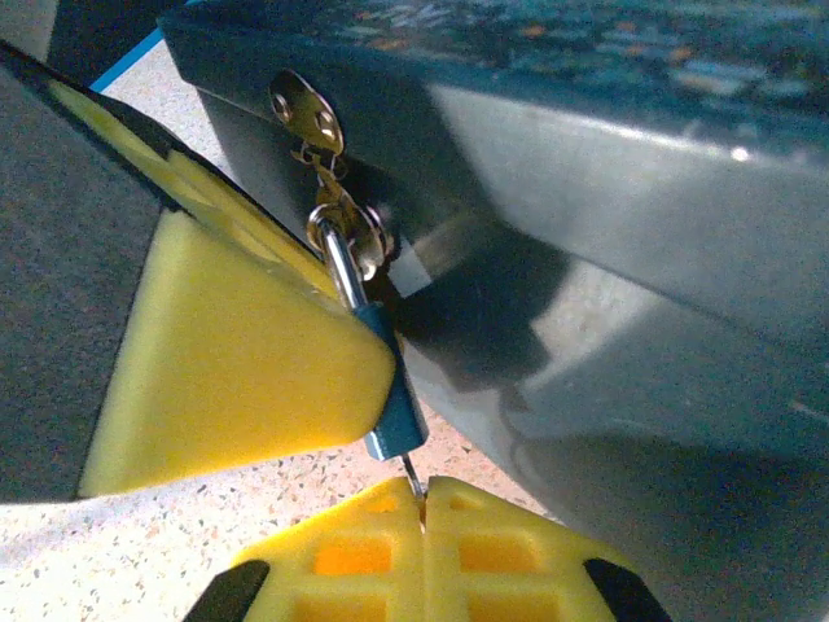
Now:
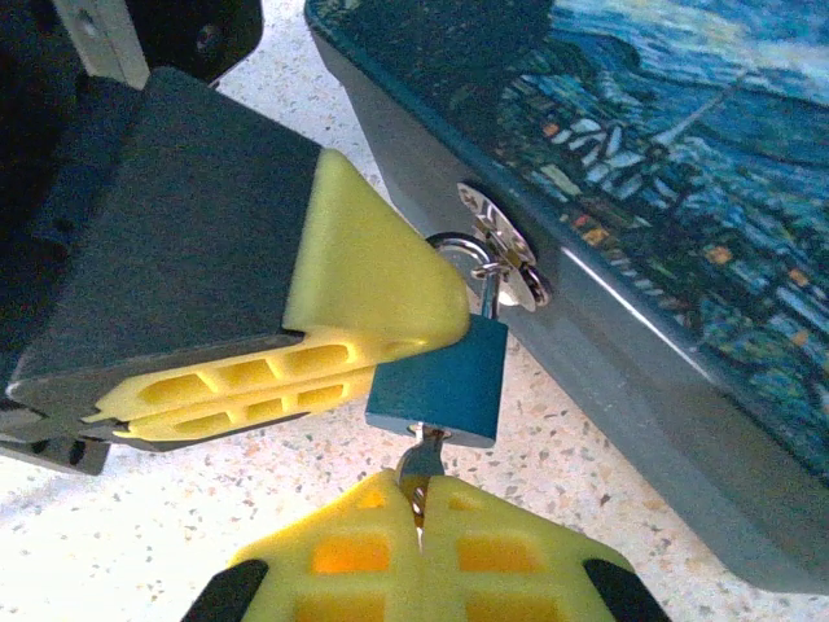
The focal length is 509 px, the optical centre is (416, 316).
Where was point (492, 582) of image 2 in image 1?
on the gripper
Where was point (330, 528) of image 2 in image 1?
on the gripper
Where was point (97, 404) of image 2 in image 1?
out of view
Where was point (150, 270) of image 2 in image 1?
out of view
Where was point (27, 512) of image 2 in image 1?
out of view
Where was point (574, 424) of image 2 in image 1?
hidden
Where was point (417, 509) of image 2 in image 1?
on the gripper
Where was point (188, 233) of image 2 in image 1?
out of view
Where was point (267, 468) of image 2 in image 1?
[162, 551]
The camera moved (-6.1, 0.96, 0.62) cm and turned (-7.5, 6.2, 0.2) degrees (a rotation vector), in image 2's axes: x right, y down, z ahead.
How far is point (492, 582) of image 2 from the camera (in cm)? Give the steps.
Match in image 1: it moves with the camera, so can't triangulate
Depth by eye ≈ 5.9 cm
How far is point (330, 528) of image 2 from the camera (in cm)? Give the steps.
Match in image 1: it moves with the camera, so can't triangulate
Depth by eye ≈ 7.2 cm
